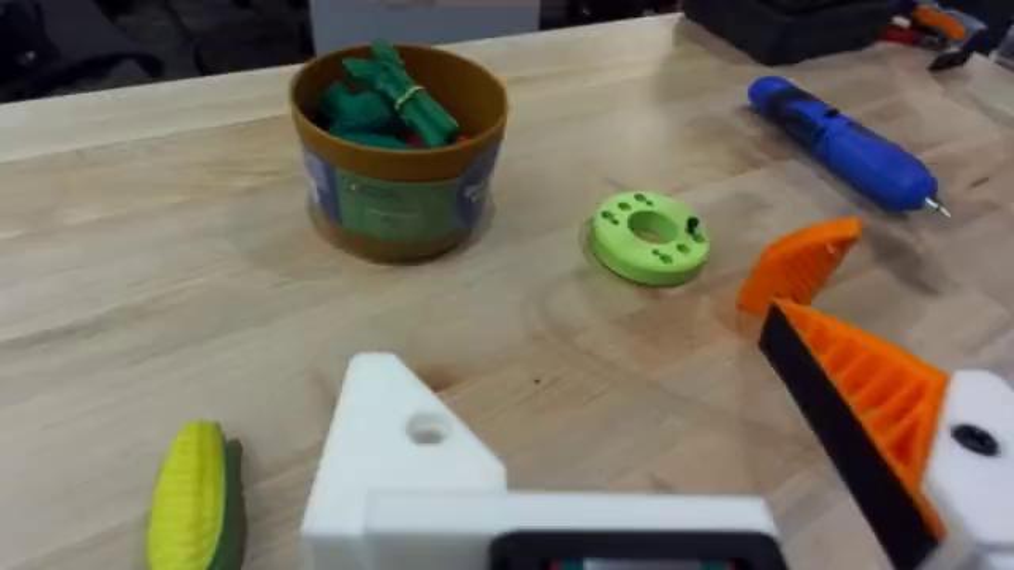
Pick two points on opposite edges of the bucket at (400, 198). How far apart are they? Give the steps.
Real size ~ 11.8 cm
Edges: (303, 152), (496, 152)
Size in the image = 496 - 303 = 193 px
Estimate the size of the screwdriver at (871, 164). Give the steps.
Real size ~ 22.3 cm
Edges: (752, 84), (949, 216)
Size in the image = sqrt((949 - 752)**2 + (216 - 84)**2) = 237 px
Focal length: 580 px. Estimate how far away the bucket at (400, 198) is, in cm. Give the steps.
Depth = focal length * real size / size in the image = 580 * 11.8 / 193 = 35.5 cm
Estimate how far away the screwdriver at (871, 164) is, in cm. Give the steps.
Depth = focal length * real size / size in the image = 580 * 22.3 / 237 = 54.6 cm
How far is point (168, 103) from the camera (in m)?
0.51
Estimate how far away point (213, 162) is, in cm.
45.8
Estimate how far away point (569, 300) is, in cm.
39.7
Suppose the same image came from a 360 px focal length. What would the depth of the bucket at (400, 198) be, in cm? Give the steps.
Depth = focal length * real size / size in the image = 360 * 11.8 / 193 = 22.0 cm
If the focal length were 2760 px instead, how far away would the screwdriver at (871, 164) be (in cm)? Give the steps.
Depth = focal length * real size / size in the image = 2760 * 22.3 / 237 = 259.7 cm
